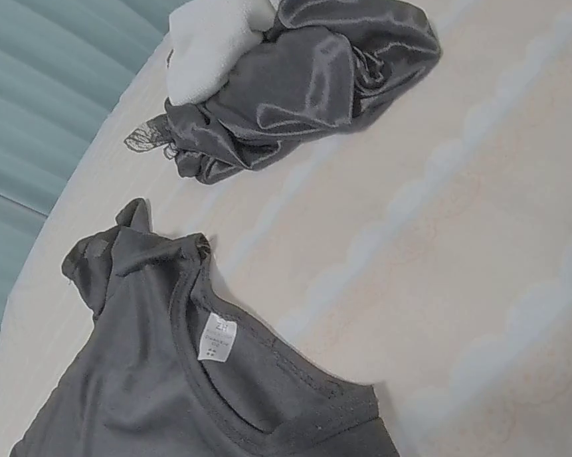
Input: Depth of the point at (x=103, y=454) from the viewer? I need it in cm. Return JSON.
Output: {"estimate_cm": 21.1}
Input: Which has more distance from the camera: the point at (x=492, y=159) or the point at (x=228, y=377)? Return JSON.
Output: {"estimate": "point at (x=228, y=377)"}
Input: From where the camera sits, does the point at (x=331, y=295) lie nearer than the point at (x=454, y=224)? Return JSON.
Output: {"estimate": false}
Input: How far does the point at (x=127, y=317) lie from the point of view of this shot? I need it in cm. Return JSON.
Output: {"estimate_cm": 26.5}
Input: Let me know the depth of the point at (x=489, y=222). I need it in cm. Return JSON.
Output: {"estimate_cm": 12.6}
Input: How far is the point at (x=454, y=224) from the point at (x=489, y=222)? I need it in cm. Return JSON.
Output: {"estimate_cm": 1.4}
